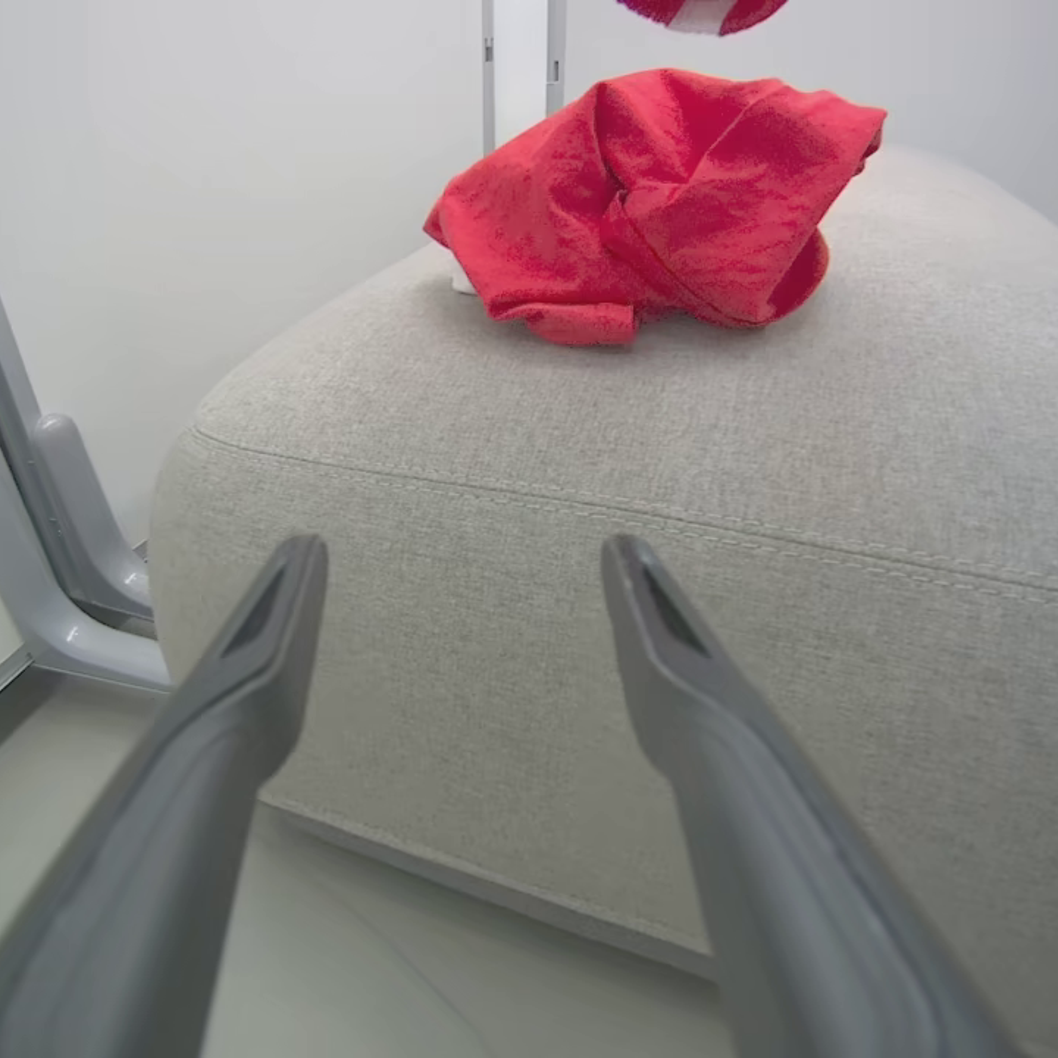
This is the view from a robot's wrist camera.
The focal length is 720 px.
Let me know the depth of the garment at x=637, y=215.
318 millimeters
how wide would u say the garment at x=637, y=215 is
115 millimeters
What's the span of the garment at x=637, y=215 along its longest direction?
203 millimeters
